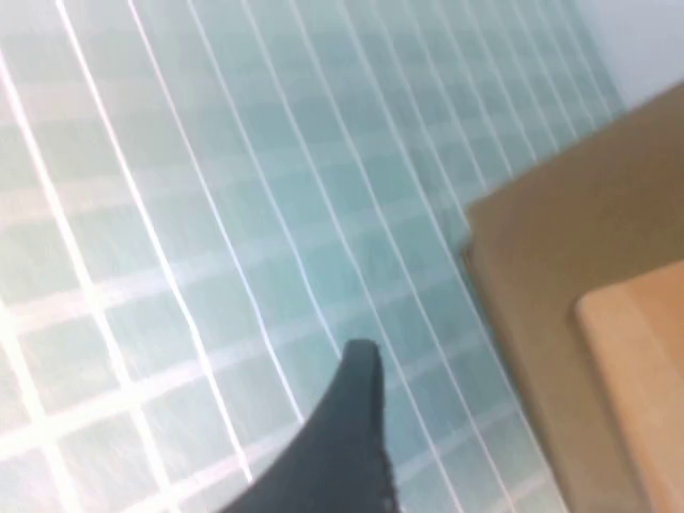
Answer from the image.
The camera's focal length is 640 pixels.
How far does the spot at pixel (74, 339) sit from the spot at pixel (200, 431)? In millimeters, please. 77 mm
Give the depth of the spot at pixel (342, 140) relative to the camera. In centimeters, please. 46.1 cm
